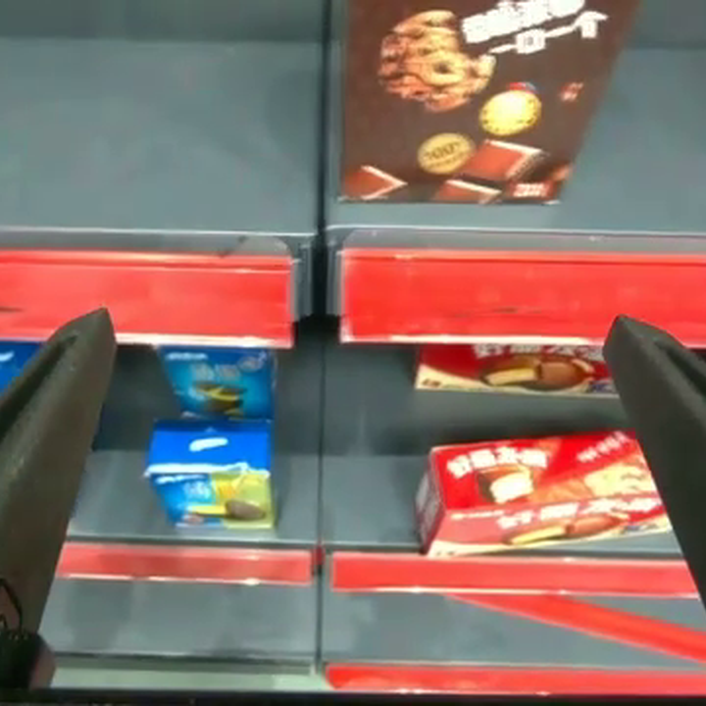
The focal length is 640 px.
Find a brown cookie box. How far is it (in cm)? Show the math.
Location: (481, 99)
Endpoints: (344, 101), (597, 101)
Apparent size = 597 - 344 = 253 px
True size ≈ 8.9 cm
Depth = focal length × true size / apparent size = 640 × 8.9 / 253 = 22.5 cm
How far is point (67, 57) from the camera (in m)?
0.345
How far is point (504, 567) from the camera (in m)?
0.598
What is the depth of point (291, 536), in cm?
60.9
